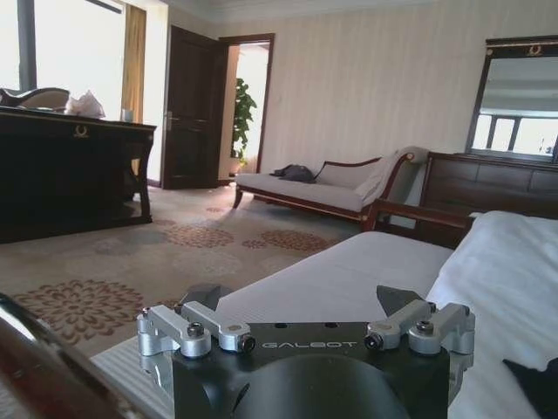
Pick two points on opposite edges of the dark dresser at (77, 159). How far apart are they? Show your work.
True span ≈ 79.4 cm
Endpoints: (77, 117), (77, 231)
Apparent span = 231 − 117 = 114 px
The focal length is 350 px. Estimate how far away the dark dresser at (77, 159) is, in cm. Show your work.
Depth = focal length × true span / apparent span = 350 × 79.4 / 114 = 243.8 cm
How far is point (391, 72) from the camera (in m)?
3.523
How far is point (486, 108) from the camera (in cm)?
307.6
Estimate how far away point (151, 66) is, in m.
4.338
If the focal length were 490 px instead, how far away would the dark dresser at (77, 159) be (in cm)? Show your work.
Depth = focal length × true span / apparent span = 490 × 79.4 / 114 = 341.3 cm
